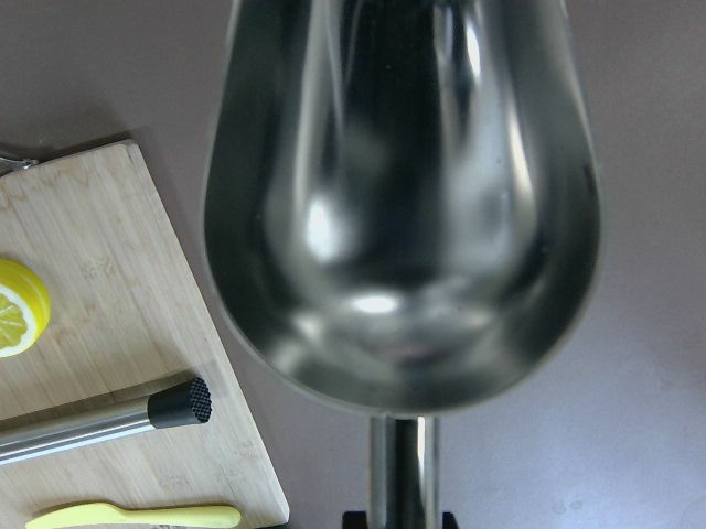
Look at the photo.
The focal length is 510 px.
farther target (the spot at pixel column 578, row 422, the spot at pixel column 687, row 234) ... the spot at pixel column 578, row 422
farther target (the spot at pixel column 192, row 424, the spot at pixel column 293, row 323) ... the spot at pixel column 192, row 424
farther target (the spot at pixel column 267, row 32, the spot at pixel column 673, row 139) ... the spot at pixel column 673, row 139
